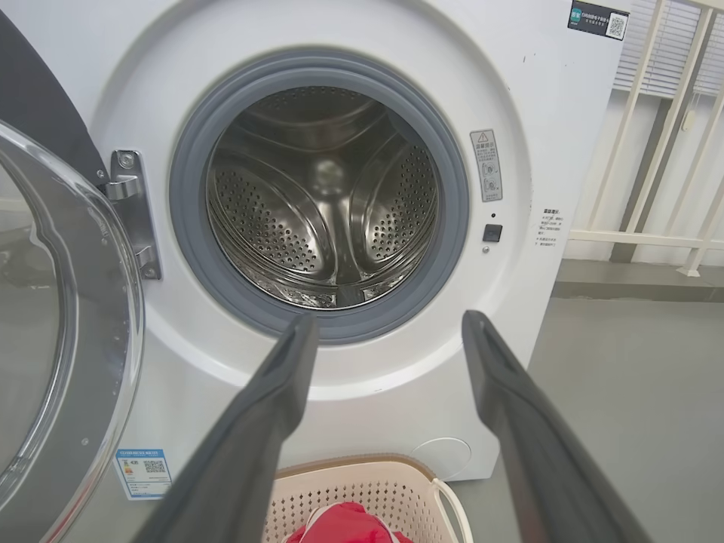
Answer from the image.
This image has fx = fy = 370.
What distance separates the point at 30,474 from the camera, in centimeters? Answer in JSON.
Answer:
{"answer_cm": 26.5}
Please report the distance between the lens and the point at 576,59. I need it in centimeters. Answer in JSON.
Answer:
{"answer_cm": 34.5}
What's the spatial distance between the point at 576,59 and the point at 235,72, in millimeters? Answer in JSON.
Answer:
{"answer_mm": 335}
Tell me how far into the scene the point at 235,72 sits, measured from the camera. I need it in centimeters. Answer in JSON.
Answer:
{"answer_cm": 34.6}
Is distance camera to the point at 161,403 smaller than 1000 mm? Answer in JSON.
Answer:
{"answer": true}
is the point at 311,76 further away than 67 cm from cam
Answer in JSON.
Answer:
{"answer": false}
